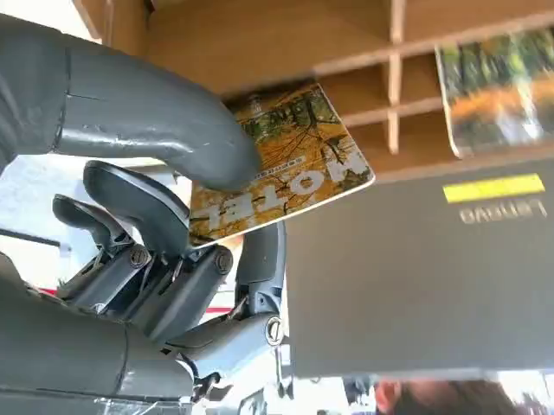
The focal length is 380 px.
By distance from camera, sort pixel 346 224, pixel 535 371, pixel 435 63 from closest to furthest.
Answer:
pixel 435 63, pixel 535 371, pixel 346 224

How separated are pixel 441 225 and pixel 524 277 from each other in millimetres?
67

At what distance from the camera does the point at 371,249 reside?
32.0cm

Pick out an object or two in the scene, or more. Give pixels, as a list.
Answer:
- hotel card (287, 177)

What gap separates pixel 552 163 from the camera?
0.328 metres

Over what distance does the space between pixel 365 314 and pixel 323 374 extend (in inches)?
2.17

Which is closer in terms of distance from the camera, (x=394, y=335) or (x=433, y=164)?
(x=433, y=164)

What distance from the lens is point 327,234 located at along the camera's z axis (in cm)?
33.9

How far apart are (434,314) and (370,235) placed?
0.080m

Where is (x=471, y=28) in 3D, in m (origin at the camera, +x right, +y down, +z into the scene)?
(0.064, -0.059, 0.129)

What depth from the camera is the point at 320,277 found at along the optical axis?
0.317 m

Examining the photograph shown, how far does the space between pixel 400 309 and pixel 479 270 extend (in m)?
0.066

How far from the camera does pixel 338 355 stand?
10.90 inches

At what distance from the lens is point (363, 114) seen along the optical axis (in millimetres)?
155

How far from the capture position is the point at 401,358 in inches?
10.48

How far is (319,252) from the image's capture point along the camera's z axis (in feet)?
1.083

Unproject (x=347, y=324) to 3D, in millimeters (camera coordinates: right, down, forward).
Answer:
(53, 89, 289)

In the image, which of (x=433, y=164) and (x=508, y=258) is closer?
(x=433, y=164)
